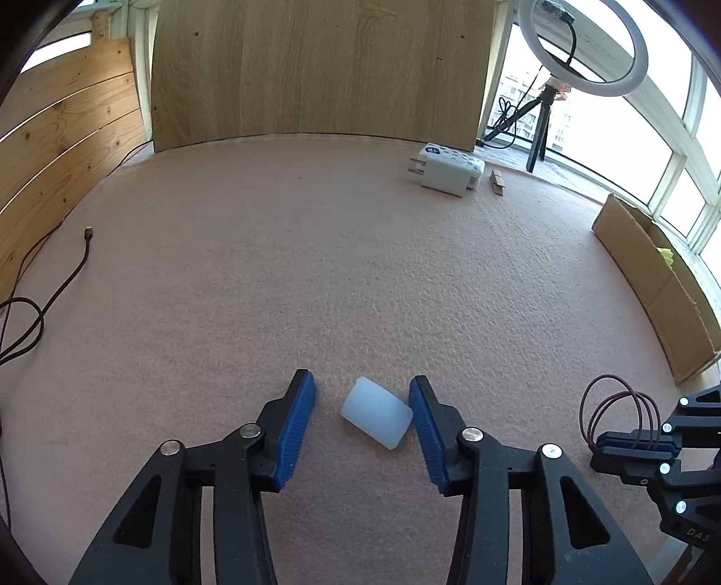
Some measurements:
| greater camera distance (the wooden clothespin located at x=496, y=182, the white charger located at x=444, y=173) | The wooden clothespin. |
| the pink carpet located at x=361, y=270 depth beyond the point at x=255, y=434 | 4 inches. |
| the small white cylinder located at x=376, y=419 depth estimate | 4 inches. |
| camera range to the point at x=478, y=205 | 10 inches. |
